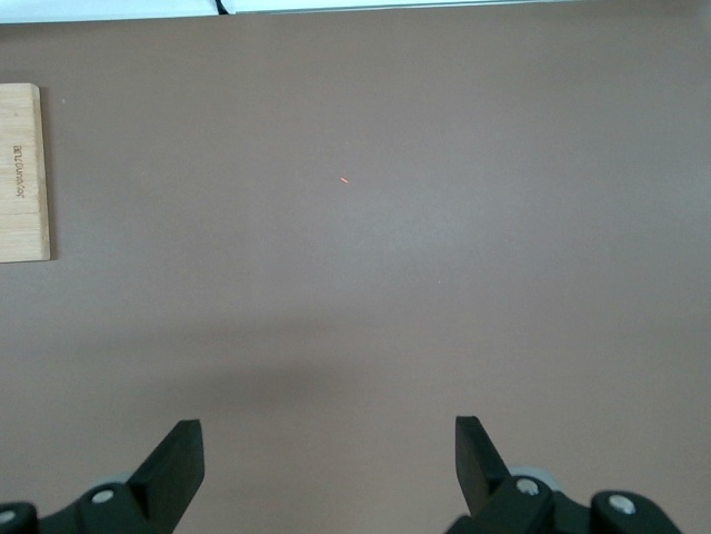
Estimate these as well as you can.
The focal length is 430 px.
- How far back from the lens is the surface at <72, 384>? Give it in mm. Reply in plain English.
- From the lens, the surface at <72, 384> is about 597 millimetres away.
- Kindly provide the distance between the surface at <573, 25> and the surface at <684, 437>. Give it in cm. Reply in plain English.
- Taking depth into account, the surface at <573, 25> and the surface at <684, 437> are 61.6 centimetres apart.
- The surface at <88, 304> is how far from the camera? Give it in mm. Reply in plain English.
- In this image, the depth of the surface at <88, 304> is roughly 596 millimetres.
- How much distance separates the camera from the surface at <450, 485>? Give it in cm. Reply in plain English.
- In camera coordinates, the surface at <450, 485> has a depth of 61.0 centimetres.
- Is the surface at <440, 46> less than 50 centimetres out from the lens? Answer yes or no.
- no
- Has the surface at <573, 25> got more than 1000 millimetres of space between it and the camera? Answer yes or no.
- no
